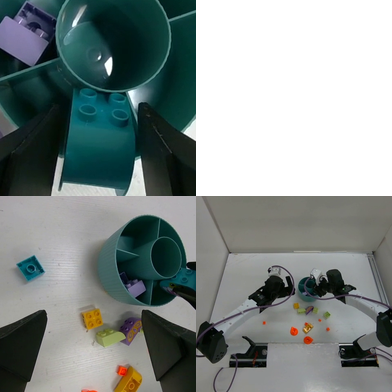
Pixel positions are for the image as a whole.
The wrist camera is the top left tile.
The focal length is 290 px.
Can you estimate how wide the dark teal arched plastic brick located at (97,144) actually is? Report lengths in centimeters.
3.2 cm
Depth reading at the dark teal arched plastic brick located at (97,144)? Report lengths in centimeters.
12.8 cm
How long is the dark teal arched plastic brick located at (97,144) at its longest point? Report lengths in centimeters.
4.6 cm
